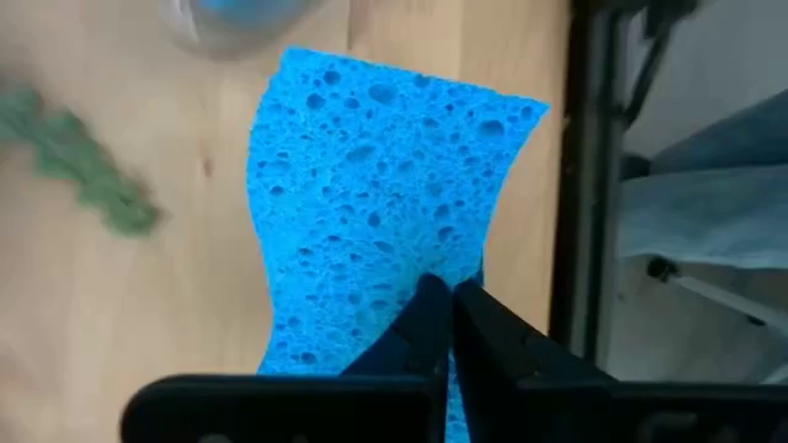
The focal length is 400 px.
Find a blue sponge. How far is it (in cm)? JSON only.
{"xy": [384, 143], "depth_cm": 10.7}
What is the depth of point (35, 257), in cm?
13.8
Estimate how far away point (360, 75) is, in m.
0.105
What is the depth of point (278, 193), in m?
0.112
